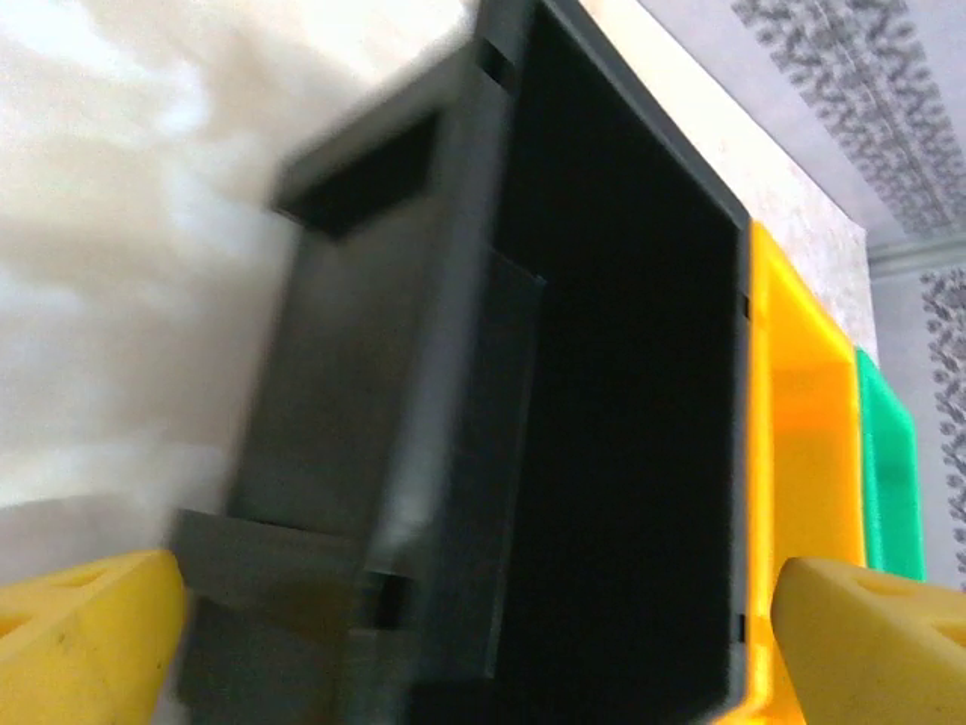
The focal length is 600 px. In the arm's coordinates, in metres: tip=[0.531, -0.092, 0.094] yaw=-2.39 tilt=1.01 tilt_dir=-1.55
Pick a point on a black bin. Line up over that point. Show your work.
Black bin: at (604, 378)
Going straight down, the gripper lands at: (256, 554)
Offset right in the image ≈ 0.100 m
Offset up in the image ≈ 0.054 m
Image right, in the arm's axes = (cos(yaw), sin(yaw)) = (cos(-2.39), sin(-2.39)) = (-0.731, -0.683)
Image up, in the arm's axes = (-sin(yaw), cos(yaw)) = (0.683, -0.731)
Move = offset right × image right + offset up × image up = 0.100 × (-0.731, -0.683) + 0.054 × (0.683, -0.731) = (-0.036, -0.108) m
New position = tip + move = (0.531, -0.092) + (-0.036, -0.108) = (0.495, -0.200) m
Length of the move = √((-0.036)² + (-0.108)²) = 0.114 m
Lined up before the move (within 0.02 m)? 0.114 ≥ 0.02, so no
